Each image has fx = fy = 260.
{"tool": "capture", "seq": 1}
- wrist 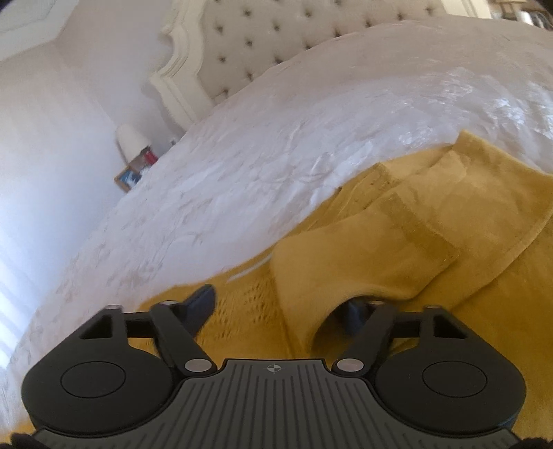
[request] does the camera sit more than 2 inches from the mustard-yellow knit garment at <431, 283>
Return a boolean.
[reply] True
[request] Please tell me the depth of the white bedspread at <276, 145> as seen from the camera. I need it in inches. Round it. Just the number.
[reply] 16
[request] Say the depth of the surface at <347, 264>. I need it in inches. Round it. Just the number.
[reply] 5
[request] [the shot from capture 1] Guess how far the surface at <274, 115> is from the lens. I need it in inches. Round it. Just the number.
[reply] 24
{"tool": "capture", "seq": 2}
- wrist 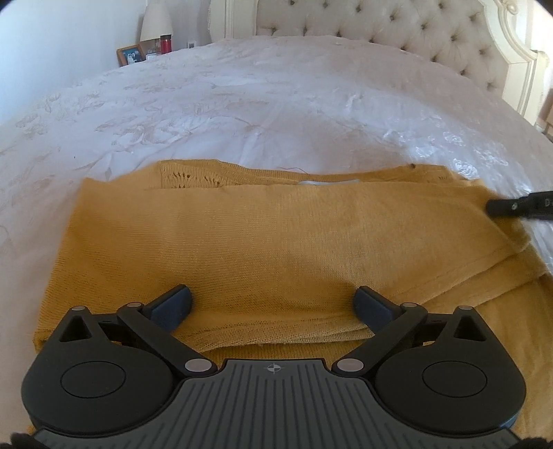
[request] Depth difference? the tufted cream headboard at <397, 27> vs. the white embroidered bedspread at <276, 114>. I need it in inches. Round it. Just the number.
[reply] 18
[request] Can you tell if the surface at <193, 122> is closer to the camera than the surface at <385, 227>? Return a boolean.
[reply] False
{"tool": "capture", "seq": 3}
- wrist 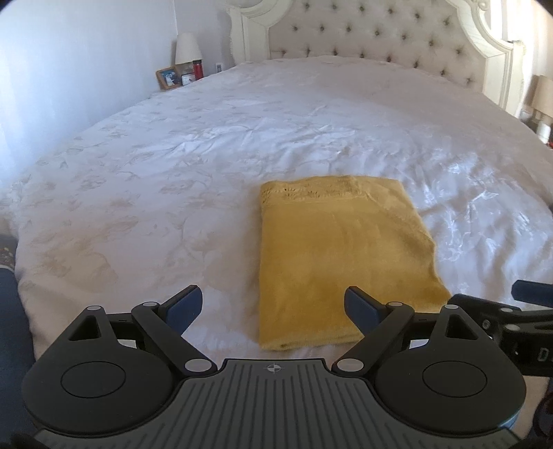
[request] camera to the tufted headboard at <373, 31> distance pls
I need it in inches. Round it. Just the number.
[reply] 39
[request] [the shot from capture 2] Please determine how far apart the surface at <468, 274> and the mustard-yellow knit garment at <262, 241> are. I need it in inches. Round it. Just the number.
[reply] 5
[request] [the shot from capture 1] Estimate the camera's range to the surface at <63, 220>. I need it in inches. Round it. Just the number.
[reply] 42
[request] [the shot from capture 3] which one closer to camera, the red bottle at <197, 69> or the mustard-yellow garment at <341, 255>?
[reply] mustard-yellow garment
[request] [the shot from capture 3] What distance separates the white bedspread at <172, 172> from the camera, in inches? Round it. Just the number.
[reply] 18
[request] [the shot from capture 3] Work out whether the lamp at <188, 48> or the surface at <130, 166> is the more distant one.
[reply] lamp at <188, 48>
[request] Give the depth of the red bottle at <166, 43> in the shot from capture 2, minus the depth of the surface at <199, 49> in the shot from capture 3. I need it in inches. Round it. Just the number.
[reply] -20
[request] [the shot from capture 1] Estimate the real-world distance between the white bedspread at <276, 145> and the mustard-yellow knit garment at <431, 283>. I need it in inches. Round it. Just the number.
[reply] 14
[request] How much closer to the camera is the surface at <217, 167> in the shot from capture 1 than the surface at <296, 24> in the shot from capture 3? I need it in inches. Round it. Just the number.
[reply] 25
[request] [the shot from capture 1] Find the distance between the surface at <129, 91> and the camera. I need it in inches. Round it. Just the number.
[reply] 50
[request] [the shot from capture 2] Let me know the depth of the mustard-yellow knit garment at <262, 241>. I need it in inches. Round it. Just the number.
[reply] 6
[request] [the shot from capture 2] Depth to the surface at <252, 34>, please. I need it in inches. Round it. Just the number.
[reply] 39
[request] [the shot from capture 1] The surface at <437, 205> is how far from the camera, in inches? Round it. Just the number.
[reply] 6
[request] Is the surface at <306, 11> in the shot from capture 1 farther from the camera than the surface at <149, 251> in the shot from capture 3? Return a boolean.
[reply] True
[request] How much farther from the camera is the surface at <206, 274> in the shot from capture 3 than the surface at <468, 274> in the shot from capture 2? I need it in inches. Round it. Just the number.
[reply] 6
